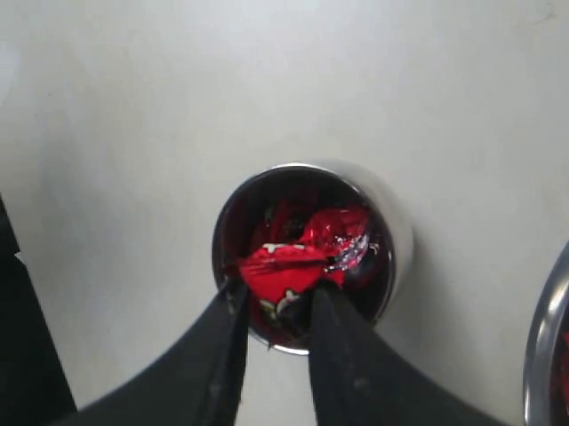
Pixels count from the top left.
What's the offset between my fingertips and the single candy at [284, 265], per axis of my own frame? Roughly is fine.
0 cm right, then 1 cm up, then 0 cm forward
